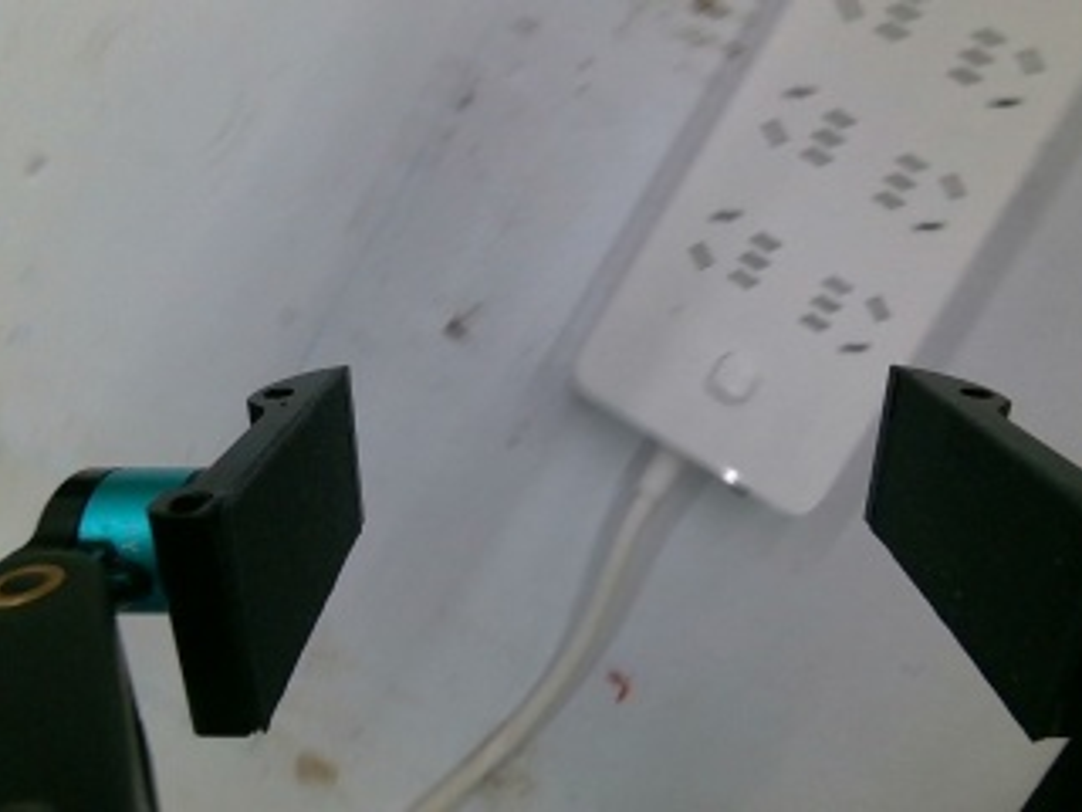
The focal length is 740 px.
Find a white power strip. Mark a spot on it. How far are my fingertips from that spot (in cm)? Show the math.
Where the fingertips would meet: at (617, 419), depth ≈ 11.2 cm
White power strip: at (901, 103), depth ≈ 21.6 cm
Ahead = object depth - fingertip depth = 21.6 - 11.2 = 10.4 cm
Right of the fingertips ≈ 9.3 cm
Down from the fingertips ≈ -9.2 cm
Straight-line distance = sqrt(ahead^2 + right^2 + down^2) = sqrt(10.4^2 + 9.3^2 + (-9.2)^2) = 16.7 cm
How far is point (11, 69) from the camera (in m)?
0.246
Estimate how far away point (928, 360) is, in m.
0.246
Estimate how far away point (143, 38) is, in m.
0.245
